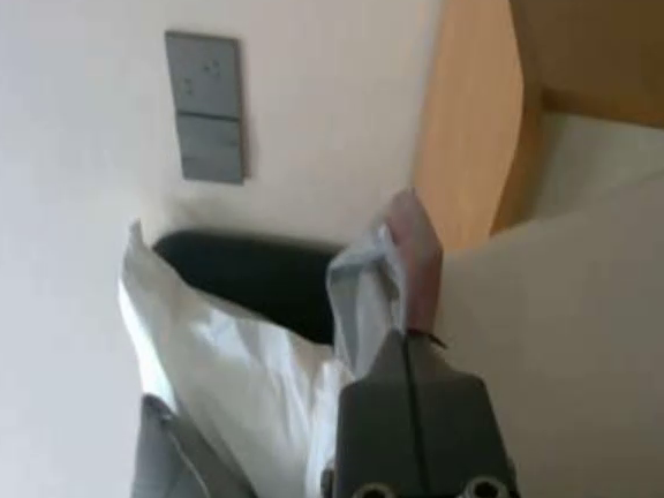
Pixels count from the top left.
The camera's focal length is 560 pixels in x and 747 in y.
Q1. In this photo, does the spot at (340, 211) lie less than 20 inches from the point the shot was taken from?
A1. no

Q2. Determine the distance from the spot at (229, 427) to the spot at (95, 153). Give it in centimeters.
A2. Just about 34.4 centimeters.

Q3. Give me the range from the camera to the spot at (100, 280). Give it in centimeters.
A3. Roughly 95.7 centimeters from the viewpoint.

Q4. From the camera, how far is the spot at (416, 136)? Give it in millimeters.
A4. The depth is 742 millimeters.

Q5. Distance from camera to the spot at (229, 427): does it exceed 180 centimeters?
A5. no

